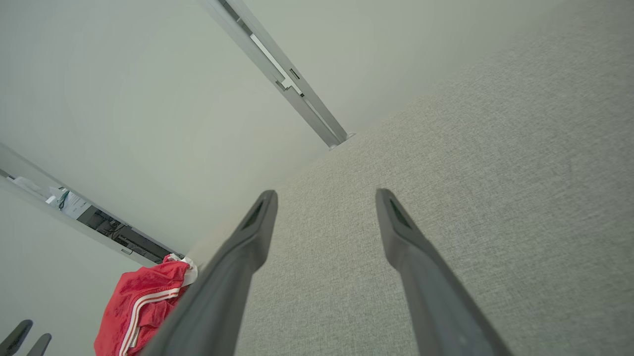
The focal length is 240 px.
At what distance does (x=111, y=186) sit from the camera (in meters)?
1.00

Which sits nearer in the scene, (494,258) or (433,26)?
(494,258)

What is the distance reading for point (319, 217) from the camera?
0.34 meters

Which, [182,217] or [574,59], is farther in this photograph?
[182,217]

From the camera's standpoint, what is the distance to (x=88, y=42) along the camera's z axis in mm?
667

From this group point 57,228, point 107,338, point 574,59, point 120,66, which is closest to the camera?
point 574,59

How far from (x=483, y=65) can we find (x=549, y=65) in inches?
3.83

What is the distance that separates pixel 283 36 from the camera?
0.64m

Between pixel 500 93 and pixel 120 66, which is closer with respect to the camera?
pixel 500 93

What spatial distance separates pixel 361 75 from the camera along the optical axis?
2.243 ft

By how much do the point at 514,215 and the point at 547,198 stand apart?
0.080ft

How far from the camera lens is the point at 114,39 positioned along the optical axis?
658 mm

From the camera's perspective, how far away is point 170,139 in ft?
2.77

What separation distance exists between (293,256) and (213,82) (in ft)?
2.04

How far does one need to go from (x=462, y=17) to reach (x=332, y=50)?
1.068 ft

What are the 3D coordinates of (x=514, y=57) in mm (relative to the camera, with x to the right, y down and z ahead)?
(253, -155, 304)

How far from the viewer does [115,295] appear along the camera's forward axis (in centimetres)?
42.9

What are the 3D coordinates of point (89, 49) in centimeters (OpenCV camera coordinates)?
(-66.2, -37.5, 67.8)

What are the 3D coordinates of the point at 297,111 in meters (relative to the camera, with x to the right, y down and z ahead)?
(-0.059, -0.203, 0.759)

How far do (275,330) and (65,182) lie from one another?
128.0 centimetres

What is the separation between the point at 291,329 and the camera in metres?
0.25

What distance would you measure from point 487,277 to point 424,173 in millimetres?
121

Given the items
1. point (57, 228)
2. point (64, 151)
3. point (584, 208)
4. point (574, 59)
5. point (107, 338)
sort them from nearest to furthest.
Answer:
point (584, 208), point (574, 59), point (107, 338), point (57, 228), point (64, 151)
